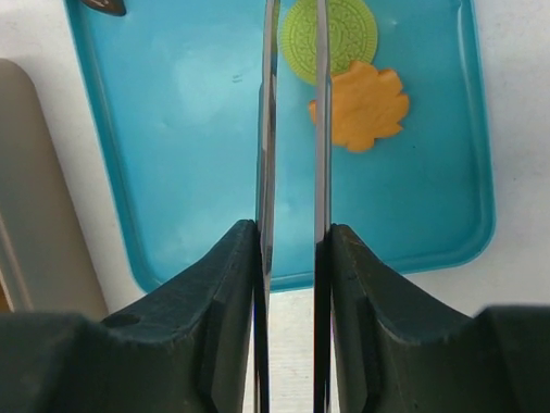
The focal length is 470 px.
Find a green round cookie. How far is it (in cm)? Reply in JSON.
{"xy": [353, 27], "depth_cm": 21.4}
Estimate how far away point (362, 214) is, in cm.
23.6
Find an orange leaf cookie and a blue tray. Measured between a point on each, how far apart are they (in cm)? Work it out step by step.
Orange leaf cookie: at (370, 100), depth ≈ 20.9 cm
Blue tray: at (171, 59), depth ≈ 23.4 cm
Offset in the image plane ≈ 9.8 cm
Depth offset = 23.4 − 20.9 = 2.5 cm
Total distance = √(offset in the image plane² + depth offset²) = √(9.8² + 2.5²) = 10.1 cm
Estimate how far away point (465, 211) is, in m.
0.230
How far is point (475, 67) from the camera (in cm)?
21.6
